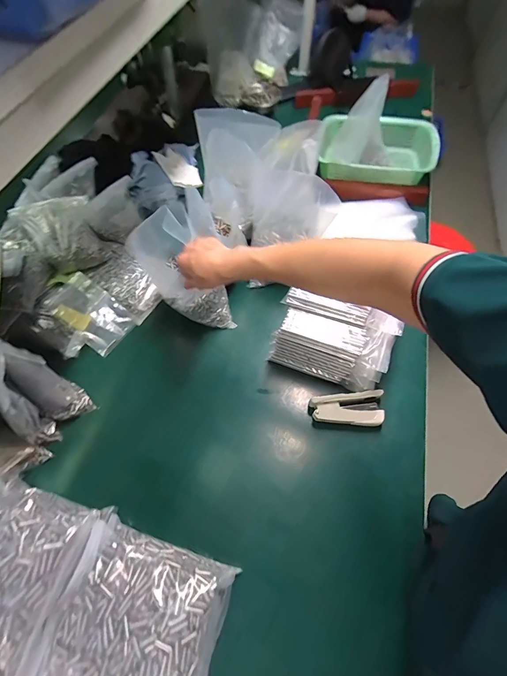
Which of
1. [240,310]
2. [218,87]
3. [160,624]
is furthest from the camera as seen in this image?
[218,87]

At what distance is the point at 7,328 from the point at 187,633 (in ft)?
1.838

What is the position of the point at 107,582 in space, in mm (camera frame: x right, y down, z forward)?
(-177, 298, 409)

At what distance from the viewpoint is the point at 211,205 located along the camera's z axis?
63.1 centimetres

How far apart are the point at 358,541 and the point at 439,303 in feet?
1.315

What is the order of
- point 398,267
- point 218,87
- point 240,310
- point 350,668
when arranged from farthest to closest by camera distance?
point 218,87 > point 240,310 > point 350,668 > point 398,267

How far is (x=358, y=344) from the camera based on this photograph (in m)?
0.542

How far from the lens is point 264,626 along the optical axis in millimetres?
442

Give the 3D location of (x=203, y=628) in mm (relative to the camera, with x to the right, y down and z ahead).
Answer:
(-57, 335, 389)

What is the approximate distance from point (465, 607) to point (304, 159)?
2.301 ft

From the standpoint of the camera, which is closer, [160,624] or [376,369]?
[160,624]

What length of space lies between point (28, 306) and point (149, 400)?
0.952 feet

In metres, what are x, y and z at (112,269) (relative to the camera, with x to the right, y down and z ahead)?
(-0.295, -0.144, 0.705)

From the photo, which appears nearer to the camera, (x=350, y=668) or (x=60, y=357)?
(x=350, y=668)

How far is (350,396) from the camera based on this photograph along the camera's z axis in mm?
564

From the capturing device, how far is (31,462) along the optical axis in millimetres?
548

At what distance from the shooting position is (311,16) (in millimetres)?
1011

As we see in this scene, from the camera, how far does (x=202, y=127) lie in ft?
2.332

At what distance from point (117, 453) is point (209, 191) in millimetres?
521

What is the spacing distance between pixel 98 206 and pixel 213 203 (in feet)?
0.821

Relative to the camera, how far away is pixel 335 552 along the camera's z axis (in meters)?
0.487

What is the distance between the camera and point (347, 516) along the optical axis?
50.3cm

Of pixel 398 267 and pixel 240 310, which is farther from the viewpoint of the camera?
pixel 240 310
